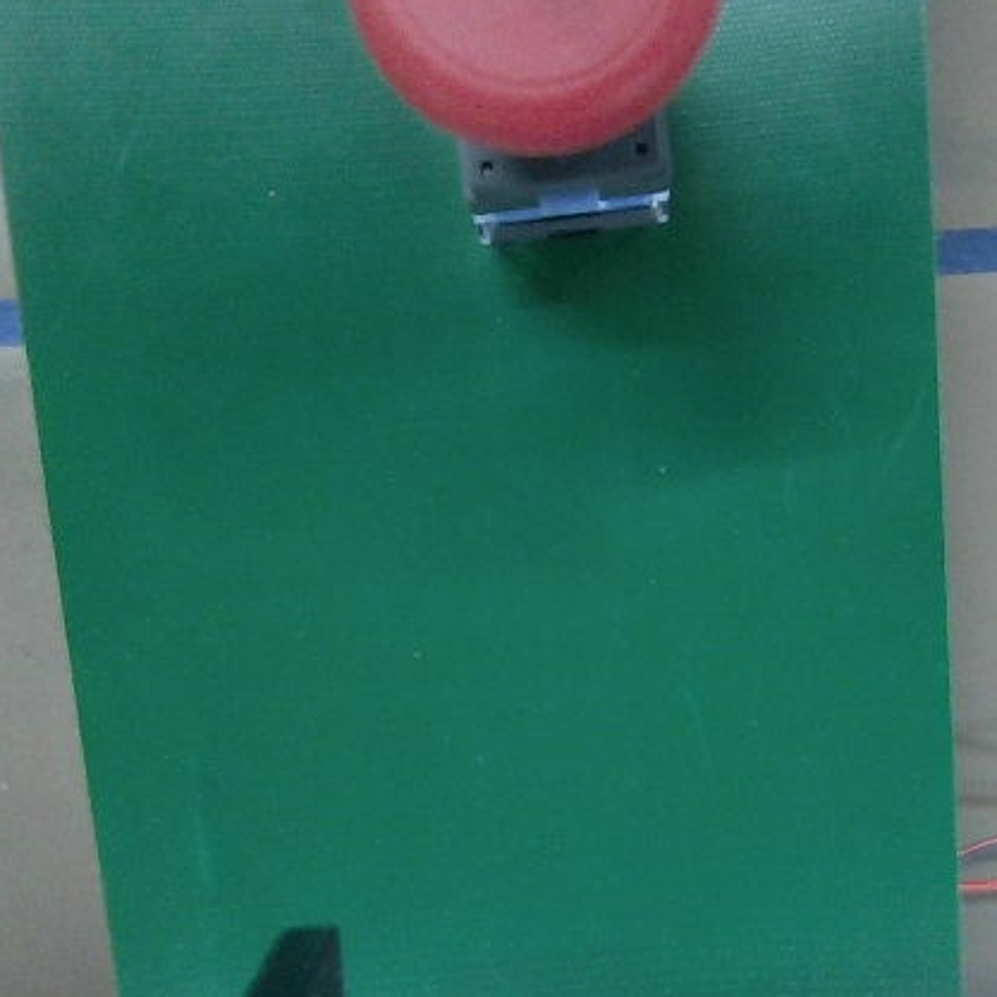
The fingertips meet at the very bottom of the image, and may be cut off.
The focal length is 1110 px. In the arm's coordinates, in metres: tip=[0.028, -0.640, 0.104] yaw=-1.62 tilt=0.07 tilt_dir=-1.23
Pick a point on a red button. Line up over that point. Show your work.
Red button: at (524, 60)
Where the gripper would land: (649, 866)
Offset right in the picture ≈ -0.019 m
Offset up in the picture ≈ 0.113 m
Picture right, in the arm's axes = (cos(yaw), sin(yaw)) = (cos(-1.62), sin(-1.62)) = (-0.049, -0.999)
Picture up, in the arm's axes = (-sin(yaw), cos(yaw)) = (0.999, -0.049)
Move = offset right × picture right + offset up × picture up = -0.019 × (-0.049, -0.999) + 0.113 × (0.999, -0.049) = (0.114, 0.013) m
Target = tip + move = (0.028, -0.640) + (0.114, 0.013) = (0.142, -0.627) m
Length of the move = √(0.114² + 0.013²) = 0.115 m
Lined up before the move (within 0.02 m)? 0.115 ≥ 0.02, so no
